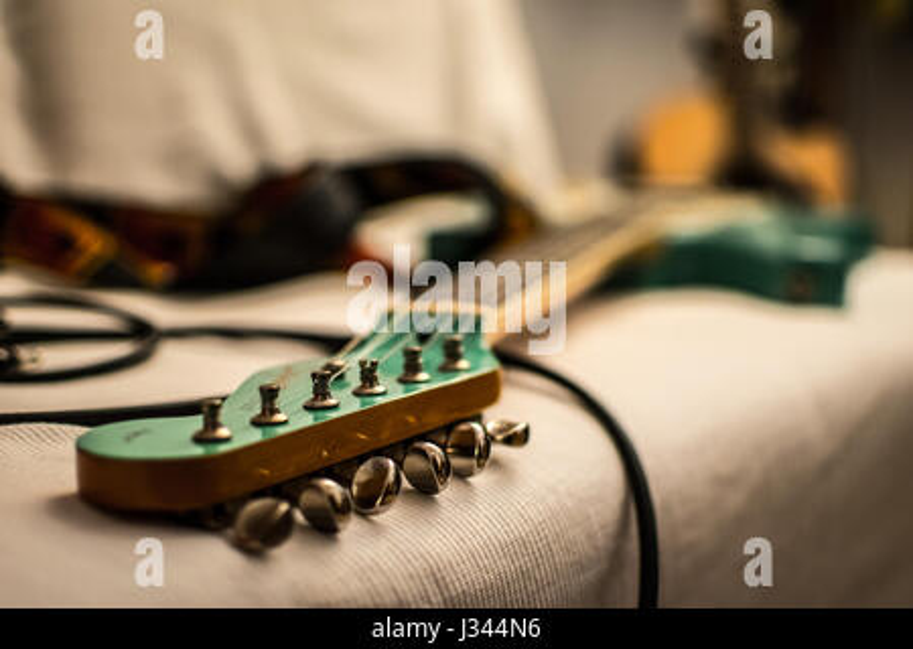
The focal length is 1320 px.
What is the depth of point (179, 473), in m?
0.345
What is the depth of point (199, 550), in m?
0.358
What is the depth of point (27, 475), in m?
0.399
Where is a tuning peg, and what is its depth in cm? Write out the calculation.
Position in the image: (264, 524)
Endpoints: (236, 540), (291, 508)
Apparent size = √((291 - 236)² + (540 - 508)²) = 64 px
Real size ≈ 1.7 cm
Distance = focal length · real size / apparent size = 1320 · 1.7 / 64 = 35.1 cm
